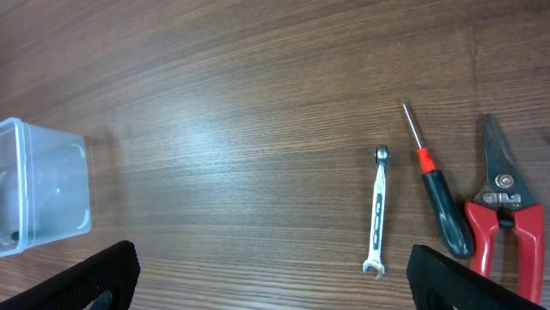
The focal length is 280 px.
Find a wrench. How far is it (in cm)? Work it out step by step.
Position in the image: (377, 211)
Endpoints: (374, 269), (378, 146)
Size in pixels = sqrt((378 - 374)**2 + (269 - 146)**2) = 123 px
Actual size ~ 12.0 cm
Distance = focal length * actual size / size in pixels = 280 * 12.0 / 123 = 27.3 cm
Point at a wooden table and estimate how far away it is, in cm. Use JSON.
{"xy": [240, 102], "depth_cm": 35.2}
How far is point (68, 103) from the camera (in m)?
0.490
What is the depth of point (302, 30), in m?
0.329
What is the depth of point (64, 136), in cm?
42.8
